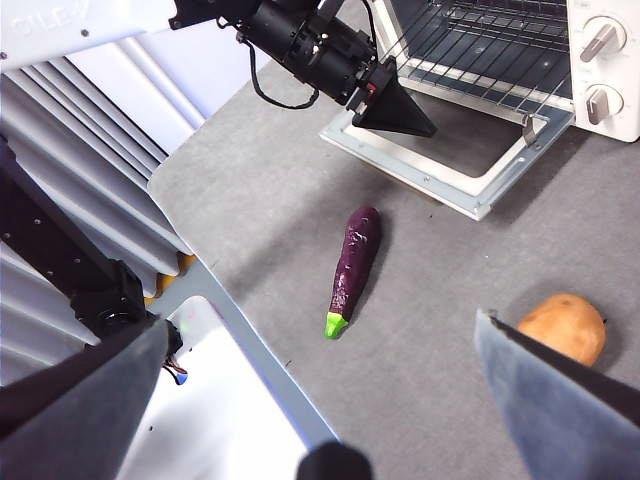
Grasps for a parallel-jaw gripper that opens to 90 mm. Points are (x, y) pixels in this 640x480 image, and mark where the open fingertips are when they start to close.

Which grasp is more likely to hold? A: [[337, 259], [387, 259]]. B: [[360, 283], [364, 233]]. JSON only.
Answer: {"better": "A", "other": "too_narrow"}

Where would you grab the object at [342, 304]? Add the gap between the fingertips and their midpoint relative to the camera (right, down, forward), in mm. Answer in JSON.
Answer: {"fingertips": [[336, 260], [380, 279]], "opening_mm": 70, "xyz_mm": [36, 39, 551]}

